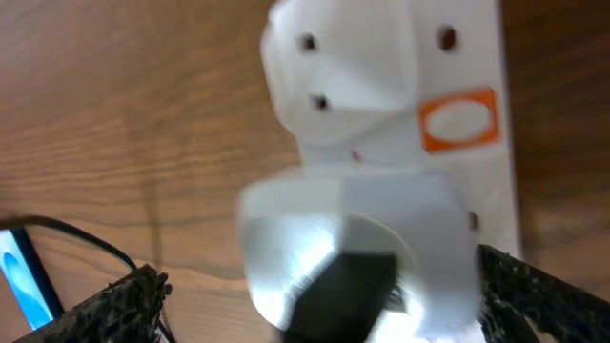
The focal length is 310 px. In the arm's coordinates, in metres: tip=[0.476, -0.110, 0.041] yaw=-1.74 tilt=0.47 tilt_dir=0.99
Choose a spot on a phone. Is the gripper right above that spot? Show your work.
Phone: at (29, 280)
Going straight down, the gripper lands at: (301, 283)
Error right in the image ≈ -0.317 m
Error up in the image ≈ -0.121 m
Image right, in the arm's axes = (cos(yaw), sin(yaw)) = (cos(-1.74), sin(-1.74)) = (-0.168, -0.986)
Image up, in the arm's axes = (-sin(yaw), cos(yaw)) = (0.986, -0.168)
Move = error right × image right + error up × image up = -0.317 × (-0.168, -0.986) + (-0.121) × (0.986, -0.168) = (-0.066, 0.333) m
Target = tip + move = (0.476, -0.110) + (-0.066, 0.333) = (0.410, 0.223) m
Distance to move = √((-0.066)² + 0.333²) = 0.339 m
Lined up (within 0.02 m)? 0.339 ≥ 0.02, so no
